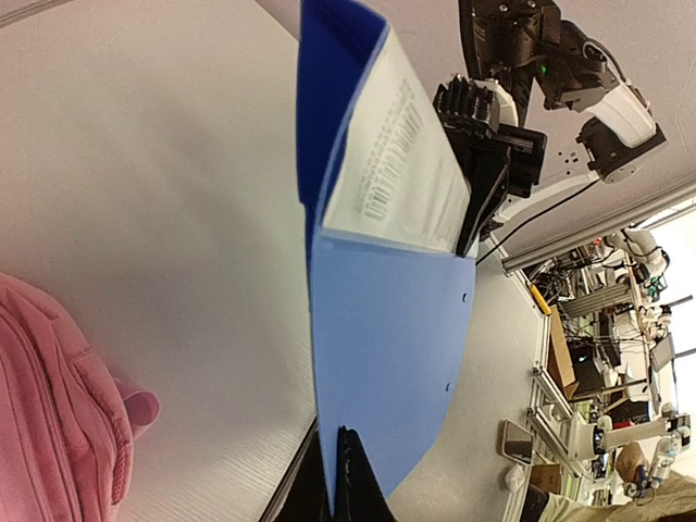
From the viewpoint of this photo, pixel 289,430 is 16.1 in away.
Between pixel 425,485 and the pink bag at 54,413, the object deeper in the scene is pixel 425,485.
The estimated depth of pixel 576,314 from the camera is 108.6 in.
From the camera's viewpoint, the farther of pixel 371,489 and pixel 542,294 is pixel 542,294.
